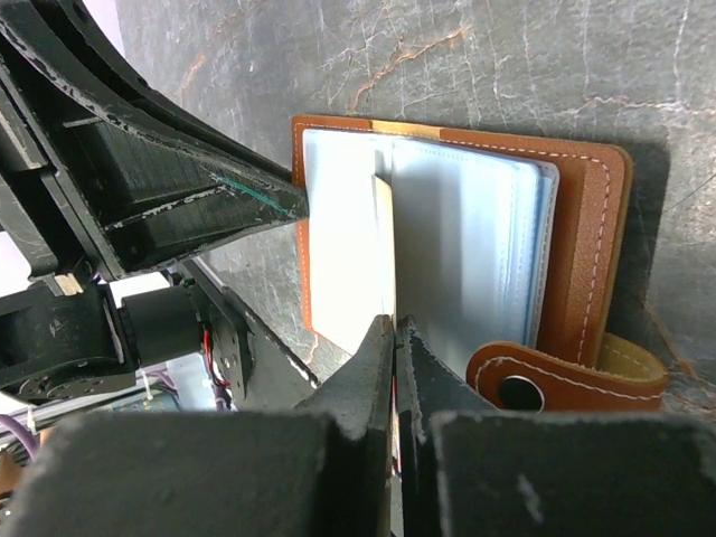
From this vantage point, how far off is the spot at pixel (x=595, y=322)? Tell me briefly. 10.3 cm or so.
Between the spot at pixel (x=639, y=365) and the spot at pixel (x=139, y=327), how much farther out is the latter? Tell me briefly. 30.1 cm behind.
Estimate how far from the lens the spot at pixel (x=22, y=342) is. Tell me briefly. Looks like 35.5 cm.
